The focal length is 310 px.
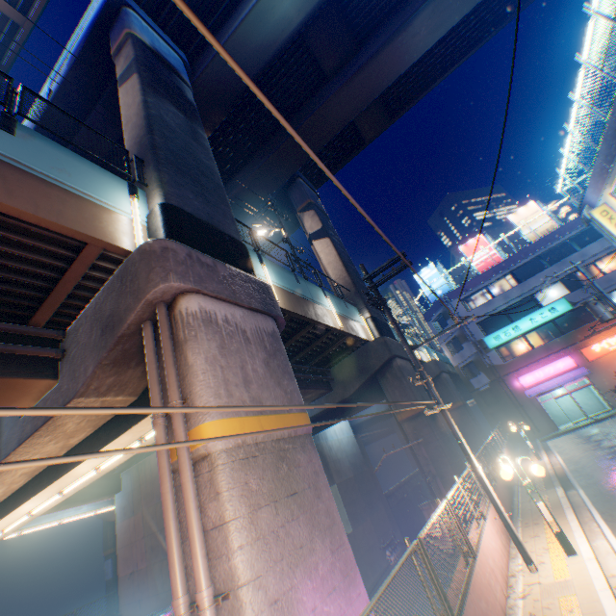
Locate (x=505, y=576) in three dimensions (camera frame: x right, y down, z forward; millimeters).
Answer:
(4887, 6623, 7609)

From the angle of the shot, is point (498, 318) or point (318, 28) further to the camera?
point (498, 318)

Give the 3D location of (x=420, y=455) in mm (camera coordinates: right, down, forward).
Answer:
(5253, 6922, 14430)

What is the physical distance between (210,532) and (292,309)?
8111mm

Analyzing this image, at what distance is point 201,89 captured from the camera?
58.2 feet

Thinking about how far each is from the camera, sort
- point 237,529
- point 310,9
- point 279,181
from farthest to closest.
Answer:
point 279,181 > point 310,9 > point 237,529

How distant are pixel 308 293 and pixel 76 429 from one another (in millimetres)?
9609

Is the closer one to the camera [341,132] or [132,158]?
[132,158]

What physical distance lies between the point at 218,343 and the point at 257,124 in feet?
68.6

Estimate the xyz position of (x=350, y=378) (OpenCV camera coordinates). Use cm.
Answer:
(254, 420, 1827)

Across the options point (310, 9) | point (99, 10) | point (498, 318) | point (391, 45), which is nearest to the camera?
point (99, 10)

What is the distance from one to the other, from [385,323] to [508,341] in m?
17.7

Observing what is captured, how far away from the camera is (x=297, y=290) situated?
13.6 m

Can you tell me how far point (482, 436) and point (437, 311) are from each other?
1364cm

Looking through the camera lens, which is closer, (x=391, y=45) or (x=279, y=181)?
(x=391, y=45)

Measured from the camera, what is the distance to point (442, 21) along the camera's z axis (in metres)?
19.2

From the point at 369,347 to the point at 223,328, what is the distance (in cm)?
1263

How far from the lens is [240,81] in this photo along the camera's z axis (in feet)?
59.3

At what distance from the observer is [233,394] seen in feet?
19.6

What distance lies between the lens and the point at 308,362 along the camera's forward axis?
17391mm

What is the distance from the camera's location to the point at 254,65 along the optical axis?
17672 mm

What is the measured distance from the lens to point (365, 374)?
17828 millimetres

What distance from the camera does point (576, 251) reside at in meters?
29.5
